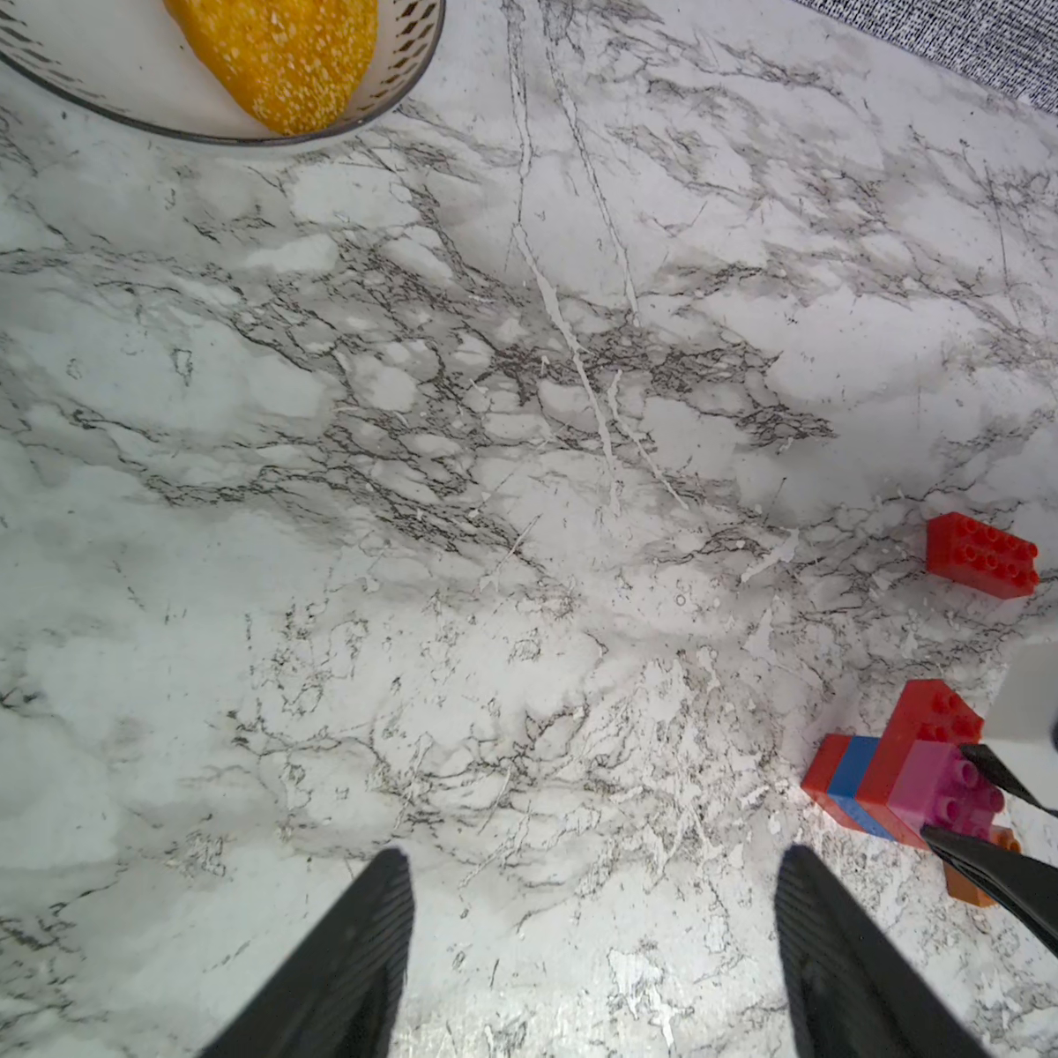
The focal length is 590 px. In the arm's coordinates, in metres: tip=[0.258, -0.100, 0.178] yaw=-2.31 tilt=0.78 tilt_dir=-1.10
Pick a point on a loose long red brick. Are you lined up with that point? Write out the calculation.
Loose long red brick: at (981, 554)
Where the gripper would land if it went straight down: (453, 768)
Offset right in the picture: about 0.291 m
Offset up in the picture: about 0.101 m
Picture right, in the arm's axes = (cos(yaw), sin(yaw)) = (cos(-2.31), sin(-2.31)) = (-0.674, -0.739)
Picture up, in the arm's axes = (-sin(yaw), cos(yaw)) = (0.739, -0.674)
Move = offset right * picture right + offset up * picture up = 0.291 * (-0.674, -0.739) + 0.101 * (0.739, -0.674) = (-0.121, -0.283) m
Goal = tip + move = (0.258, -0.100) + (-0.121, -0.283) = (0.137, -0.383) m
Length of the move = sqrt((-0.121)^2 + (-0.283)^2) = 0.308 m
Lined up (within 0.02 m)? 0.308 >= 0.02, so no
